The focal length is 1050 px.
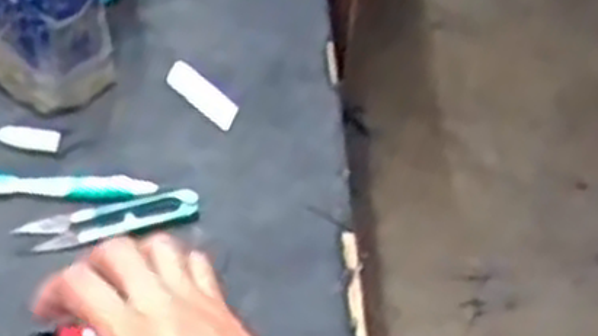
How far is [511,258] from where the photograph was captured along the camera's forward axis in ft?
5.470

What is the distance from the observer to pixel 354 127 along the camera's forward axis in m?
1.858

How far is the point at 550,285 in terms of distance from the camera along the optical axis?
1.649 metres

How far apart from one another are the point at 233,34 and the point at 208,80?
4.8cm

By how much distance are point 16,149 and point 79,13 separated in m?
0.089

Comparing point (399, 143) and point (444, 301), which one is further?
point (399, 143)

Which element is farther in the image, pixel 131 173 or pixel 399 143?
pixel 399 143

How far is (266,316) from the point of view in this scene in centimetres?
56.1

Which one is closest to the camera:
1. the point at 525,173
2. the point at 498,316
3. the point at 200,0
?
the point at 200,0

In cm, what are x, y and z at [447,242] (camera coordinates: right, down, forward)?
(23.6, 11.8, 166.6)

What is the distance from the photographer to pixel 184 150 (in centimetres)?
64.2

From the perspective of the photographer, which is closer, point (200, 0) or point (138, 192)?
point (138, 192)

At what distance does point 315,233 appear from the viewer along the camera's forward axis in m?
0.602

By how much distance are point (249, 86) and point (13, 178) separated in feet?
0.549

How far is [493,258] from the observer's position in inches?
65.54

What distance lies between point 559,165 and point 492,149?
0.173 meters

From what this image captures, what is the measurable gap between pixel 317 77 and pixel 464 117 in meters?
1.213

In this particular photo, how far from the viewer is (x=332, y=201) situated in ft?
2.047

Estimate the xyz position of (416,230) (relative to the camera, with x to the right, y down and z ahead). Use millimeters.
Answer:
(188, 100, 1675)

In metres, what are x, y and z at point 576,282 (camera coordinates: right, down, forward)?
(0.439, 0.182, 1.656)

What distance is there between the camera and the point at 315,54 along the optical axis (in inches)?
27.43

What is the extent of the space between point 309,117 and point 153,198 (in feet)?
0.408

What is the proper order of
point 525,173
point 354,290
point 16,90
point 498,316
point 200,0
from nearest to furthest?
point 354,290 < point 16,90 < point 200,0 < point 498,316 < point 525,173
